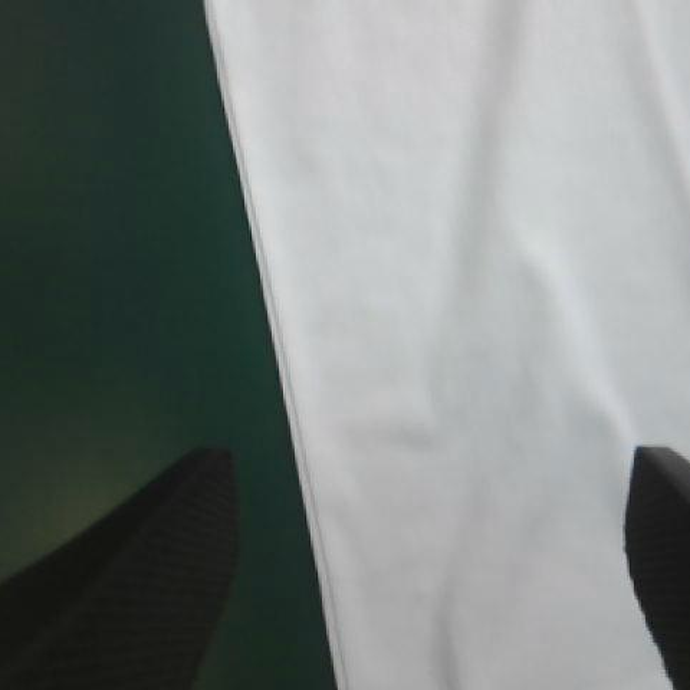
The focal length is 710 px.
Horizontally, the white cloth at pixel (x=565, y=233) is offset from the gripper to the right.
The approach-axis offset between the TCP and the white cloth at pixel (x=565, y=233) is 6 inches.
